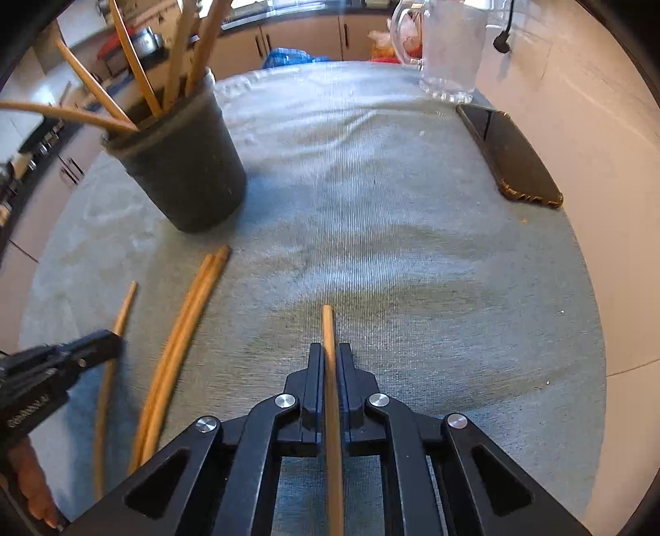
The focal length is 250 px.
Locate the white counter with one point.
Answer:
[597,123]

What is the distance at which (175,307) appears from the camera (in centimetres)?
15.0

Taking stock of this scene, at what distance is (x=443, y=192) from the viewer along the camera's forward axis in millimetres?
169

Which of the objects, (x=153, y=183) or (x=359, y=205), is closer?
(x=153, y=183)

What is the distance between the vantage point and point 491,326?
0.127 m

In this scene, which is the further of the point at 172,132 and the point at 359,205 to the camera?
the point at 359,205

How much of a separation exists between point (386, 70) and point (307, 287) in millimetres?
375

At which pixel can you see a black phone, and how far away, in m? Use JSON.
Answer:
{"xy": [512, 161], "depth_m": 0.173}

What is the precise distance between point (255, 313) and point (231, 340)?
22 mm

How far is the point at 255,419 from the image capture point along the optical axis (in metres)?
0.067

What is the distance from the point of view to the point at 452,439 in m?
0.056

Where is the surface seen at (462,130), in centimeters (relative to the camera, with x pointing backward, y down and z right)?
(-20.4, -16.4, 14.6)

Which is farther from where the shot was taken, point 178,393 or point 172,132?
point 178,393

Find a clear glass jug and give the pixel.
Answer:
[446, 45]

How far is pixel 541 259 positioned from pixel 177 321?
264mm

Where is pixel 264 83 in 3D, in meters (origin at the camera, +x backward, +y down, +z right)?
(-0.284, -0.302, -0.092)

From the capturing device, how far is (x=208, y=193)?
0.149 meters

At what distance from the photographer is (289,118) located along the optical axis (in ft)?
0.742

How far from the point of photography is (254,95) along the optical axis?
26.8 cm

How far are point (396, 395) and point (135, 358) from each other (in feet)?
0.567
